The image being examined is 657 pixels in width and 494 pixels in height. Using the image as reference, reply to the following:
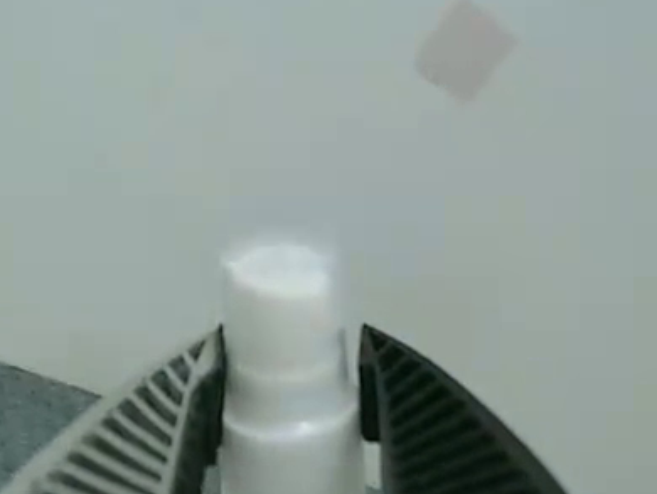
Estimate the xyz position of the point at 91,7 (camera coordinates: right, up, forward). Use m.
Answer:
(-0.151, 0.152, 0.482)

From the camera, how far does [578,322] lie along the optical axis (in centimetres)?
67.4

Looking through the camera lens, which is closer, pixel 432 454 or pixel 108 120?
pixel 432 454

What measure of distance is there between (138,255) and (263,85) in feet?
0.521

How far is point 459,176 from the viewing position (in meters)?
0.584

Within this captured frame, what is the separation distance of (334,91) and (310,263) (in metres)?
0.423

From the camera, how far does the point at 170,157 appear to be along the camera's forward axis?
53.6 centimetres

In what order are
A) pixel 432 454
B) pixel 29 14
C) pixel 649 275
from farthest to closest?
pixel 649 275 > pixel 29 14 > pixel 432 454

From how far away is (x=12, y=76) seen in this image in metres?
0.492

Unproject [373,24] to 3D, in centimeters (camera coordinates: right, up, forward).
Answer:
(3.1, 15.2, 51.6)

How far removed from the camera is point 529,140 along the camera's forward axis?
0.580 meters

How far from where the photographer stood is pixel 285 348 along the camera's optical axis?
121 mm

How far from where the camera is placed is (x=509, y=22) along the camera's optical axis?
0.535 metres

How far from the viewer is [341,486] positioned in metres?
0.129

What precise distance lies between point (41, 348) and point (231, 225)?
0.578ft

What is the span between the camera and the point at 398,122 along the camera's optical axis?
55.3 cm

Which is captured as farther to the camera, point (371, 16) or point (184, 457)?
point (371, 16)

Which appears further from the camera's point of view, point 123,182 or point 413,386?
point 123,182

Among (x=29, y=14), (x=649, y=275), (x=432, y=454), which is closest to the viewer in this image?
(x=432, y=454)

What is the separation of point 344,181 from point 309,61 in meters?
0.096

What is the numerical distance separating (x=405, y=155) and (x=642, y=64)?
192mm

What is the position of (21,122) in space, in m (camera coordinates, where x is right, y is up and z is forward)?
(-0.204, 0.083, 0.506)

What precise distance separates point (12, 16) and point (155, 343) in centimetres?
26.2
